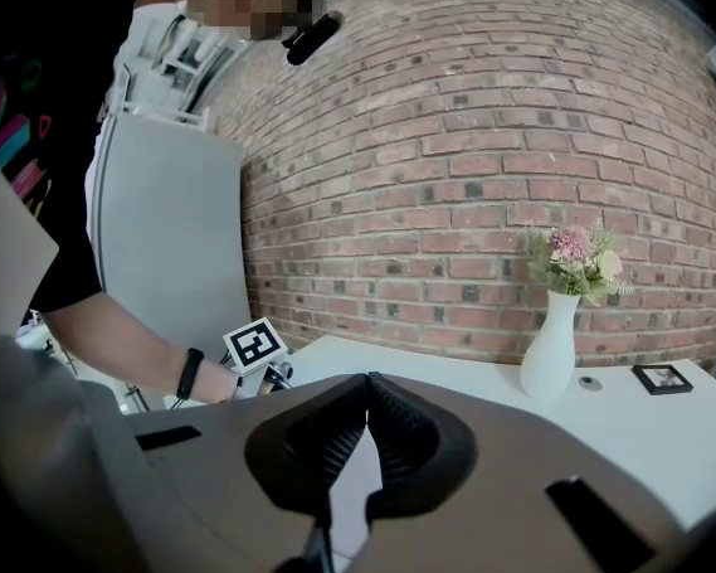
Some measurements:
For this image, determine the depth of the brick wall at (x=466, y=142). I need it in inches. Answer in a sentence. The depth of the brick wall at (x=466, y=142) is 13.3 inches.
For this image, determine the depth of pixel (x=235, y=207). I need it in inches. Answer in a sentence. The depth of pixel (x=235, y=207) is 26.0 inches.
For this image, determine the depth of pixel (x=458, y=368). I need it in inches. Answer in a sentence. The depth of pixel (x=458, y=368) is 16.3 inches.
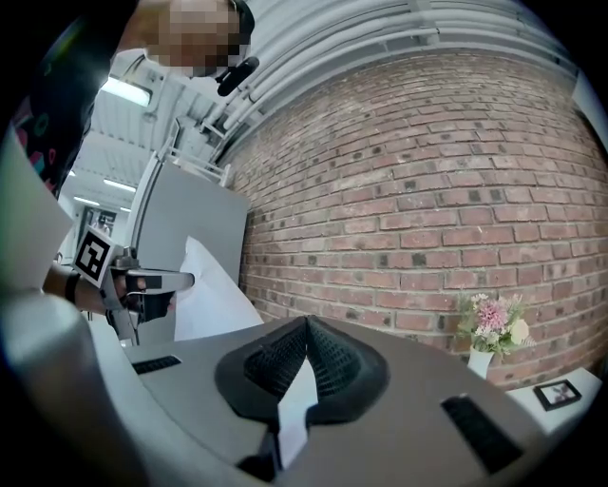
For this image, determine the depth of the brick wall at (x=427, y=190). I need it in inches. Answer in a sentence. The depth of the brick wall at (x=427, y=190) is 14.1 inches.
For this image, determine the depth of pixel (x=247, y=288). I need it in inches. Answer in a sentence. The depth of pixel (x=247, y=288) is 31.9 inches.
For this image, determine the depth of pixel (x=381, y=174). I need it in inches. Answer in a sentence. The depth of pixel (x=381, y=174) is 17.9 inches.
